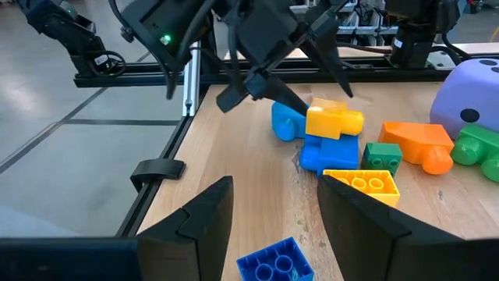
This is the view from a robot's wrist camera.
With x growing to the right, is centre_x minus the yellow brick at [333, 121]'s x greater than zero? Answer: No.
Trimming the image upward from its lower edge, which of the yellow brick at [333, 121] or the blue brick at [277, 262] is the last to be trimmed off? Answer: The yellow brick.
